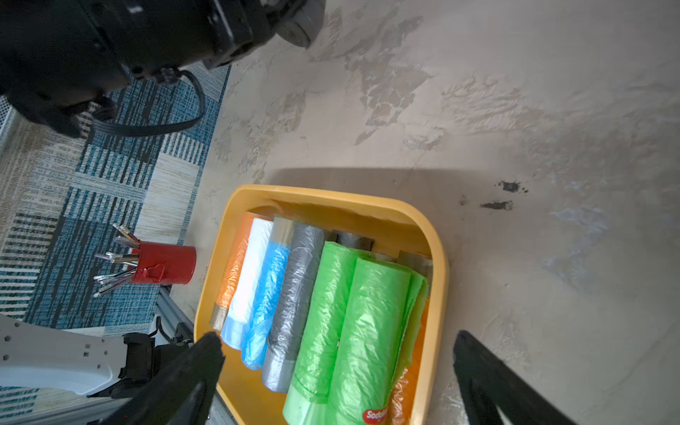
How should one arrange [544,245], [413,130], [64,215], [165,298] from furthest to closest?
[165,298] > [64,215] > [413,130] > [544,245]

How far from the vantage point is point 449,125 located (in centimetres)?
25.7

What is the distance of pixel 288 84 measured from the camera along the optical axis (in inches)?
19.70

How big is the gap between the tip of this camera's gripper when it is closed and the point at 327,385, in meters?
0.134

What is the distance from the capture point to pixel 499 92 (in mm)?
233

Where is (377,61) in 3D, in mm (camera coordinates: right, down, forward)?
(62, -205, 350)

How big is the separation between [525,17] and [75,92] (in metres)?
0.366

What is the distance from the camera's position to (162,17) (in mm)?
140

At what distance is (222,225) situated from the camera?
0.395 meters

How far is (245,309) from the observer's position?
28.9 centimetres

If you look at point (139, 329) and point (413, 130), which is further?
point (139, 329)

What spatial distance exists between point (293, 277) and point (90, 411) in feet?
2.866

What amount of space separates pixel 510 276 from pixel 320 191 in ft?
0.607

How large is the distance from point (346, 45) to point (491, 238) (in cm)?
36.3

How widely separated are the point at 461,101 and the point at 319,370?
283mm

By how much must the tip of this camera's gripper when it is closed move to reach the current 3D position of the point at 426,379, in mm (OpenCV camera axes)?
(59, 51, 59)

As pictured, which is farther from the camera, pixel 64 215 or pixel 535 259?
pixel 64 215

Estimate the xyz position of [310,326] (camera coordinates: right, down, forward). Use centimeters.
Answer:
(-2.2, 9.6, 21.3)

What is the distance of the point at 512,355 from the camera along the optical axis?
0.185m

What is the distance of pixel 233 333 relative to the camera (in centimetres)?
28.8

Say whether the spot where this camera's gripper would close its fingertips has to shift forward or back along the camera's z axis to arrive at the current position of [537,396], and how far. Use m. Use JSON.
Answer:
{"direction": "back", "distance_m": 0.030}

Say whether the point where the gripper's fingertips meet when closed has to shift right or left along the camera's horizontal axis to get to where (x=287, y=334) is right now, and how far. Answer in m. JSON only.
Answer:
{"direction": "left", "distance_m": 0.046}

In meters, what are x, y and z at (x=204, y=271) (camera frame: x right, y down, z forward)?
(-0.313, 0.135, 0.568)

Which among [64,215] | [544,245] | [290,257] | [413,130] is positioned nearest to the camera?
[544,245]

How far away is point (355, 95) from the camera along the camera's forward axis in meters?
0.364

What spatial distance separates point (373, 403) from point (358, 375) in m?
0.018

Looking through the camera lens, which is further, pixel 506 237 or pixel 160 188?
pixel 160 188
